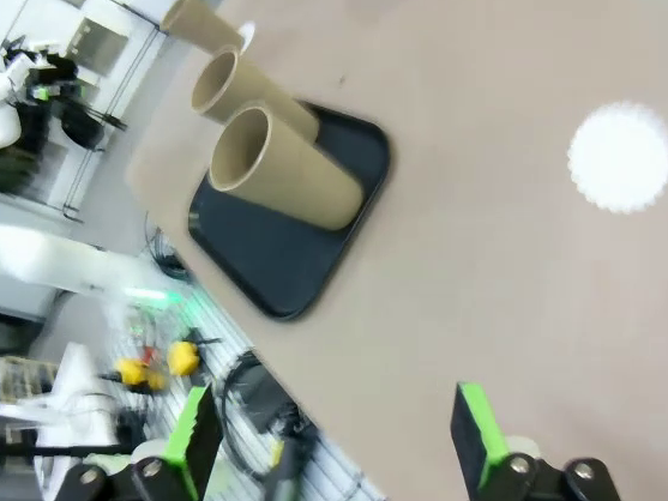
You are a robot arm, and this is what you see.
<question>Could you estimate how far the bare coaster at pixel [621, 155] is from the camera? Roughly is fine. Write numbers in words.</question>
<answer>Thirteen inches.</answer>
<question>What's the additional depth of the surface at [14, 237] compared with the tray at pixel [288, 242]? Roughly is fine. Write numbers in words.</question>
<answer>Five inches.</answer>
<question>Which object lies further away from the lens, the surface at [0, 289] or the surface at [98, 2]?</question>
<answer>The surface at [0, 289].</answer>
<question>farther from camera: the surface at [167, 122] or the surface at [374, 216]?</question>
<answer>The surface at [167, 122].</answer>
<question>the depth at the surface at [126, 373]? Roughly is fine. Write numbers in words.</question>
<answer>Thirty-three inches.</answer>
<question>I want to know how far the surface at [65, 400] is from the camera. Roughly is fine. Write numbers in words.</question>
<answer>Forty-one inches.</answer>
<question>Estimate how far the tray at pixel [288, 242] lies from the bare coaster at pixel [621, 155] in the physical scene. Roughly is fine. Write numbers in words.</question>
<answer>Fifteen inches.</answer>
